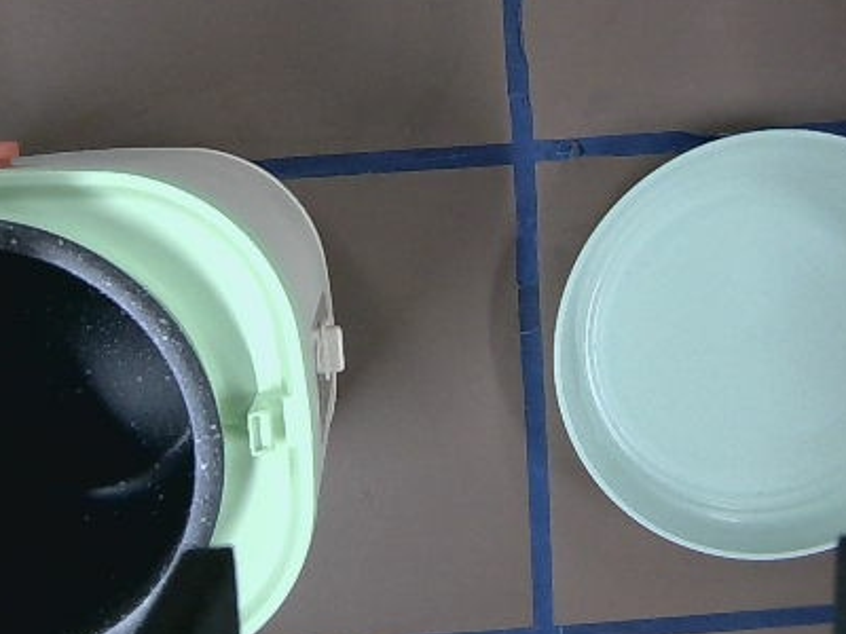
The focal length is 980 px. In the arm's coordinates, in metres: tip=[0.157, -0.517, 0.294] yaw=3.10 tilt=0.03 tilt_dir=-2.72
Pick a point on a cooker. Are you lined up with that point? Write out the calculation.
Cooker: at (9, 442)
Spot straight below the gripper: (470, 280)
Offset right in the picture ~ -0.184 m
Offset up in the picture ~ -0.050 m
Picture right, in the arm's axes = (cos(yaw), sin(yaw)) = (cos(3.10), sin(3.10)) = (-0.999, 0.042)
Picture up, in the arm's axes = (-sin(yaw), cos(yaw)) = (-0.042, -0.999)
Move = offset right * picture right + offset up * picture up = -0.184 * (-0.999, 0.042) + (-0.050) * (-0.042, -0.999) = (0.186, 0.042) m
Target = tip + move = (0.157, -0.517) + (0.186, 0.042) = (0.343, -0.475) m
Length of the move = sqrt(0.186**2 + 0.042**2) = 0.191 m
Lined up (within 0.02 m)? 0.191 >= 0.02, so no
